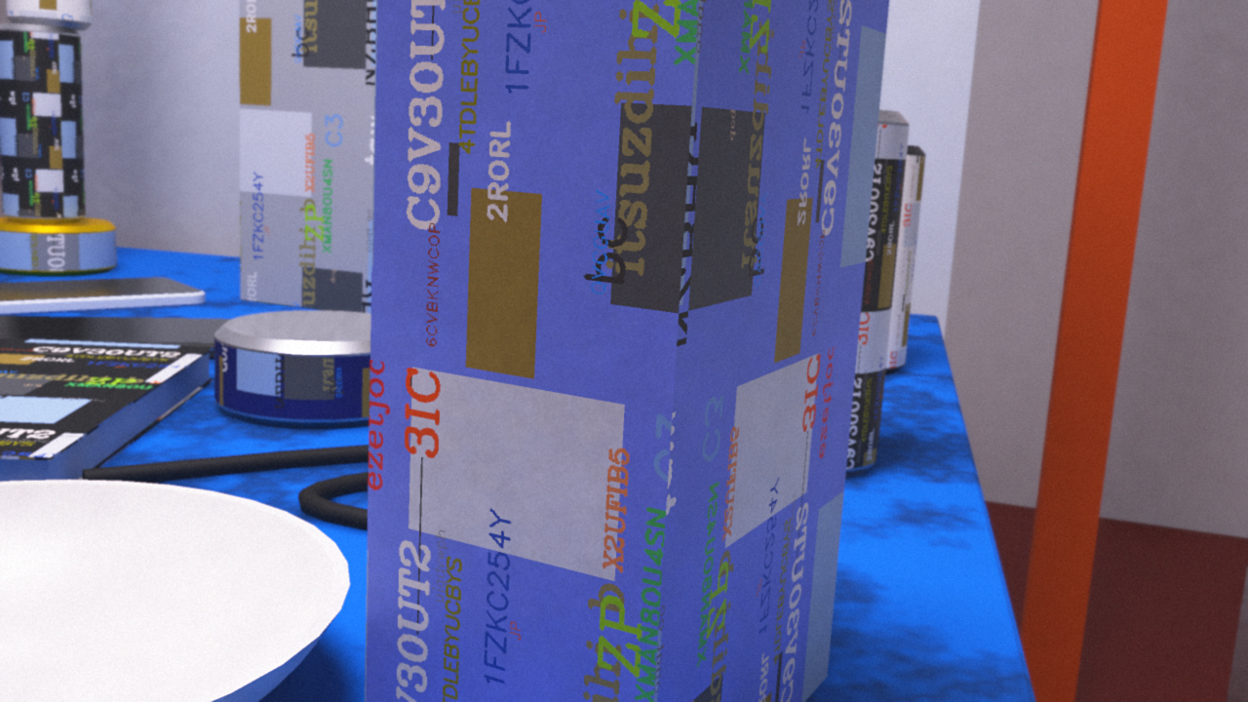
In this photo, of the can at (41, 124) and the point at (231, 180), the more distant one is the point at (231, 180).
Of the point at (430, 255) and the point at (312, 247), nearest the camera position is the point at (430, 255).
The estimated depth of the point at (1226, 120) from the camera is 258.4 centimetres.
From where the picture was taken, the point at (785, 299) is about 21.9 centimetres away.
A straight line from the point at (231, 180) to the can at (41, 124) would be 25.4 centimetres long.
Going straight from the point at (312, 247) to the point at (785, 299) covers 57.5 centimetres.
